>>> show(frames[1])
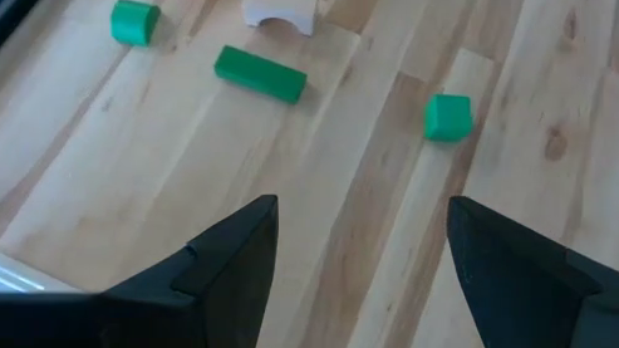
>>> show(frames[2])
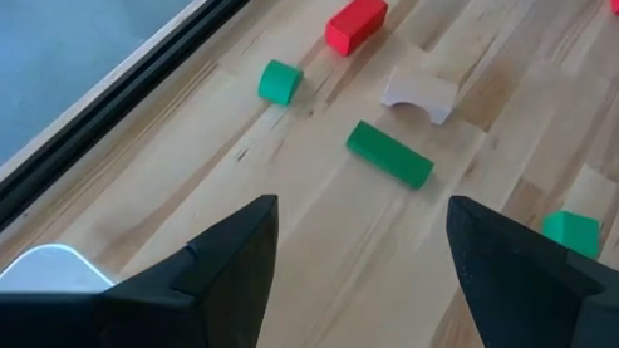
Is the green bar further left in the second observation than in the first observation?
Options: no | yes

no

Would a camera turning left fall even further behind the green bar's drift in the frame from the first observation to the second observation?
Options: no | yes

yes

